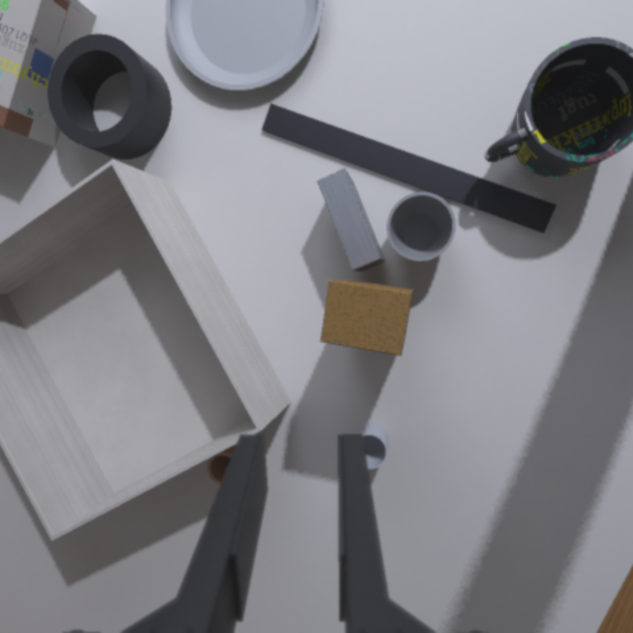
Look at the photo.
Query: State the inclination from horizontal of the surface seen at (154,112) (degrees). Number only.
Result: 90
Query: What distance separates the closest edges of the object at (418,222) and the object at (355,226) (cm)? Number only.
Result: 1
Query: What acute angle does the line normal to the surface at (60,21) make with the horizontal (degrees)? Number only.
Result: 0
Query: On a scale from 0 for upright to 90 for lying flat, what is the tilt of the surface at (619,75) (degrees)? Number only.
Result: 2
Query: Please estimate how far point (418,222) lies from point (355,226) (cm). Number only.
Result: 8
